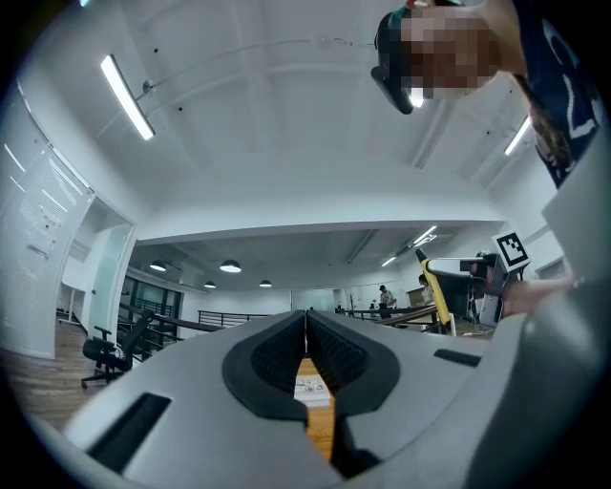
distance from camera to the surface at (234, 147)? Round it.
2.2 m
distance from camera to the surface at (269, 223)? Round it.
1.8 m
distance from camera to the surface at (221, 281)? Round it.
7.3 m
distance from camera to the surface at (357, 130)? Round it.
2.1 m
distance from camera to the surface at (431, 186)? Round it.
2.1 m
